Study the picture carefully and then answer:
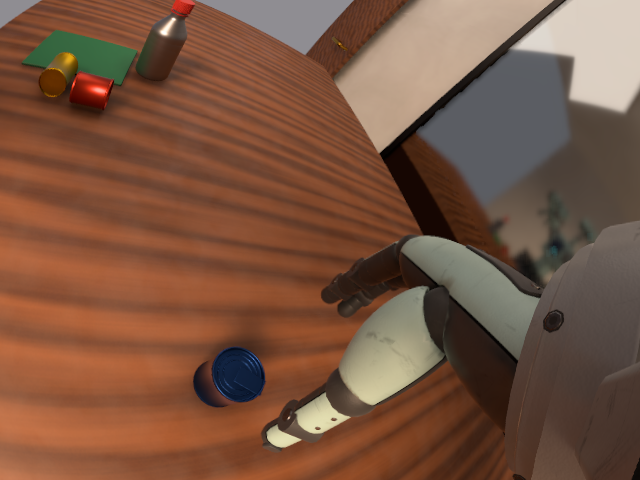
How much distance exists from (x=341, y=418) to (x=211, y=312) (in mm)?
211

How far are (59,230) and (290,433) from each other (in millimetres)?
261

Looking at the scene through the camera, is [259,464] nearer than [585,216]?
Yes

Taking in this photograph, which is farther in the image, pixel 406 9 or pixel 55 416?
pixel 406 9

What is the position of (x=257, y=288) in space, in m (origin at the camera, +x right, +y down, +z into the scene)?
(-0.069, 0.054, 0.319)

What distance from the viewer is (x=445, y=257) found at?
8.4 cm

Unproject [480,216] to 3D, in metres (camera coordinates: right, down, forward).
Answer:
(0.499, -0.073, 0.828)

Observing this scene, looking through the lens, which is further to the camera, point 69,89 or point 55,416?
point 69,89

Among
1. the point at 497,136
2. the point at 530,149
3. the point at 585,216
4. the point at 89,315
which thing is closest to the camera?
the point at 89,315

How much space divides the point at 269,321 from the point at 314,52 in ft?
6.150

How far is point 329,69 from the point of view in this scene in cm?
151.1

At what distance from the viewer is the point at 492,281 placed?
2.49 inches

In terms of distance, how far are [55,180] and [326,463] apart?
39.8 centimetres

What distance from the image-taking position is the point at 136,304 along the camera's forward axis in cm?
22.0

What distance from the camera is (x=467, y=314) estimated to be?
6.1cm

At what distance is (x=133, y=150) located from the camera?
29.9 centimetres

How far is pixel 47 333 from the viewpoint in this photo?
15.1cm

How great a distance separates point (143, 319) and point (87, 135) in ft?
0.763

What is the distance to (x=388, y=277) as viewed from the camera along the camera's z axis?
0.134 m

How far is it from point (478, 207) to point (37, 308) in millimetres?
1004

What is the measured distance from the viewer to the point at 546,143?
0.673m

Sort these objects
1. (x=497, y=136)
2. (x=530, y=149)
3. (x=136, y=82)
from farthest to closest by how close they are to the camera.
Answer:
(x=497, y=136) → (x=530, y=149) → (x=136, y=82)

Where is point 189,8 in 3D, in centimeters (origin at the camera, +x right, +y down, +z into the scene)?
(-19.5, -34.6, 31.7)
